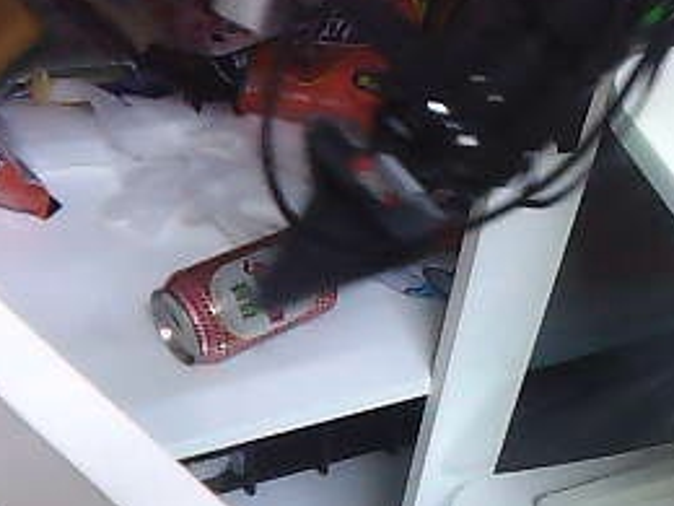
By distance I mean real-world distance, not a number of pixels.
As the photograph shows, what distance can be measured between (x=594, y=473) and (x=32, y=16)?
54.4 cm

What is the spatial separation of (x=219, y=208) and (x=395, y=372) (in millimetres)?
182

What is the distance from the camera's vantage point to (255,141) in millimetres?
950

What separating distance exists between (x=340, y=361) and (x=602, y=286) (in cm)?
18.9

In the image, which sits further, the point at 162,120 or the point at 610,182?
the point at 162,120

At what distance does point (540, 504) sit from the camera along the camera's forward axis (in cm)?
88.1

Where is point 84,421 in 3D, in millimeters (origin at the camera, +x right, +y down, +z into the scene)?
(-59, 40, 290)

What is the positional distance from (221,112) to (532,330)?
322mm

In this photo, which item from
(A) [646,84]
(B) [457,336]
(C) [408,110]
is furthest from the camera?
(B) [457,336]

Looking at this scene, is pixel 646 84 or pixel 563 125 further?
pixel 646 84

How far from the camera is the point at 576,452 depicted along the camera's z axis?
96.4 cm

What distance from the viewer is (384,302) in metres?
0.87

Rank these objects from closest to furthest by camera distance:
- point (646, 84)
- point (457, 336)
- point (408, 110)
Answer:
point (408, 110)
point (646, 84)
point (457, 336)

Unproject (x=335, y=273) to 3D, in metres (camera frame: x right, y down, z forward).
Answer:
(-0.001, 0.008, 0.451)

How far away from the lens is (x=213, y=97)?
98.4 cm

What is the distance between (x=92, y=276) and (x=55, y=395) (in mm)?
576

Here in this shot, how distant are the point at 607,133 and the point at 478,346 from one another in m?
0.18

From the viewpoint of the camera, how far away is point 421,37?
45.8 cm

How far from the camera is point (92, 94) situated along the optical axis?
957 mm

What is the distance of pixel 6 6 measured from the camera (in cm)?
95.3

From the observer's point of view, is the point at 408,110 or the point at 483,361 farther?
the point at 483,361

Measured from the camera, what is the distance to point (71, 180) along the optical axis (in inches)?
36.71

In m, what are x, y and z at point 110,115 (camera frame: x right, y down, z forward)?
(-0.166, -0.100, 0.954)
